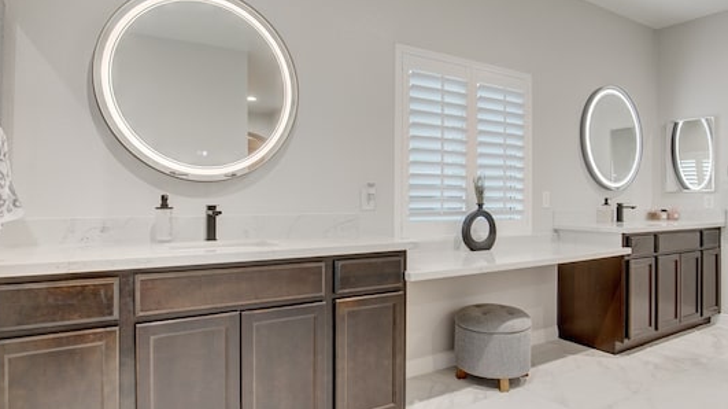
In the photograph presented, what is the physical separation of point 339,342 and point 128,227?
112cm

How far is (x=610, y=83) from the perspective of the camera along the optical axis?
4.20 metres

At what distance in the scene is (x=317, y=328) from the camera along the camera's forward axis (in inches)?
79.3

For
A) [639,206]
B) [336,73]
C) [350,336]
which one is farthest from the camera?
[639,206]

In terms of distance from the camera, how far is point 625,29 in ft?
14.4

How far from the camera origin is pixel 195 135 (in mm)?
2307

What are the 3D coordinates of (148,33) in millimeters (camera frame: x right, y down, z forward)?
(-1021, -812, 2210)

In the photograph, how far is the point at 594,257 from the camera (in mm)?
3024

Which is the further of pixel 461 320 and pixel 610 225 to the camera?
pixel 610 225

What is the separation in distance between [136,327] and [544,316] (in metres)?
3.13

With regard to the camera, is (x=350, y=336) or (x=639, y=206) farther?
(x=639, y=206)

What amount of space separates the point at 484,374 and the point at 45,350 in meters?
2.22

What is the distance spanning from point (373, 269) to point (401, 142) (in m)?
1.08

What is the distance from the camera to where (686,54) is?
4489 mm

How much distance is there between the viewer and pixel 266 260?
1.89m

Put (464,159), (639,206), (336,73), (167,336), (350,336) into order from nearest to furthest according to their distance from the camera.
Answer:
(167,336), (350,336), (336,73), (464,159), (639,206)

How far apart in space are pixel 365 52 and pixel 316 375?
1.89 m

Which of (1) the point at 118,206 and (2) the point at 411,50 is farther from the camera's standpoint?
(2) the point at 411,50

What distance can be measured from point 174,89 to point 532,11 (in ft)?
9.32

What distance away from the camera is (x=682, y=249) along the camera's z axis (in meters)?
3.77

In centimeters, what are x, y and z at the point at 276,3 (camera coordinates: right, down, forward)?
(-48, -110, 253)

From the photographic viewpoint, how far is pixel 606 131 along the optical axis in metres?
4.12

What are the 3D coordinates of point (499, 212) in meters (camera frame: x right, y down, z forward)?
(1.02, 0.06, 3.40)
